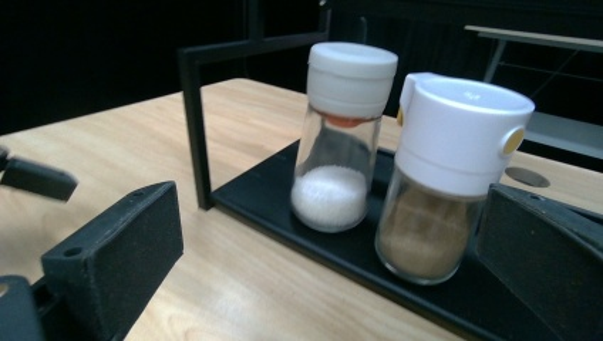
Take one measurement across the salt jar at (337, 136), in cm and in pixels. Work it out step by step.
Actual size ≈ 5.3 cm
Edge pixels: (303, 130), (375, 144)
Apparent size = √((375 - 303)² + (144 - 130)²) = 73 px
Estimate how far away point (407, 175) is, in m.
0.179
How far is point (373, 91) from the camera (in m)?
0.191
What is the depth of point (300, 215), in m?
0.252
